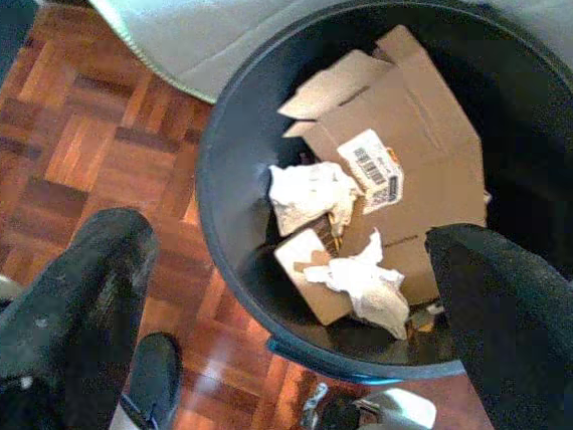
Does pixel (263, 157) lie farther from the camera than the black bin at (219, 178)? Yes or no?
yes
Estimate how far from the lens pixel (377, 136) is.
16.2in
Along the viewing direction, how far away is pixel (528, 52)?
11.8in
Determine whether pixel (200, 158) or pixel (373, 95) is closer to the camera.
pixel (200, 158)
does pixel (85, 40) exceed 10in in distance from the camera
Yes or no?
yes
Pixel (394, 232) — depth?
15.8in
